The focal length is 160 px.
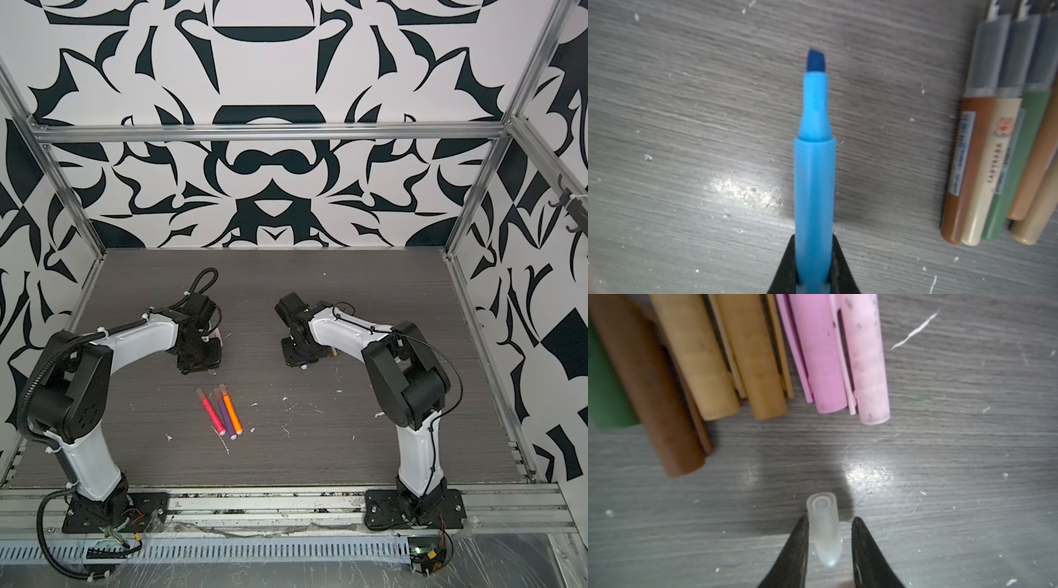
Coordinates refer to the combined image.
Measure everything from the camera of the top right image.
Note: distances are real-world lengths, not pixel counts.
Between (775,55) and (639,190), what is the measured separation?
11.9 cm

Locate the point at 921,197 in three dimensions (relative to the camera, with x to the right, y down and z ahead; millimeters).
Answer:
(67, 28, 102)

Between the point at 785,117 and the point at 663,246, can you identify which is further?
the point at 663,246

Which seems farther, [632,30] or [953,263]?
[953,263]

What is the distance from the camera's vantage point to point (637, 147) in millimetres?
100

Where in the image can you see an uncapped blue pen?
(814, 178)

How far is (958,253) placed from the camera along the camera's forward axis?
110 mm

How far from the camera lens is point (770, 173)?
101 mm

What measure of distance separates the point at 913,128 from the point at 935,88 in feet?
0.07

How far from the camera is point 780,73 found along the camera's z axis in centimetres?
8.8

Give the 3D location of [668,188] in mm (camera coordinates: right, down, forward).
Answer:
(-93, 24, 106)

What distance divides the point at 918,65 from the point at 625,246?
8.68 inches

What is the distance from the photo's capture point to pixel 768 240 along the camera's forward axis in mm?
113

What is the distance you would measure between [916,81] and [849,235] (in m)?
0.10

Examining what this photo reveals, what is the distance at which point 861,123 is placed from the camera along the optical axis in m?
0.09

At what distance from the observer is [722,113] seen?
9.4cm

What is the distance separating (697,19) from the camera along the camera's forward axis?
3.26 inches
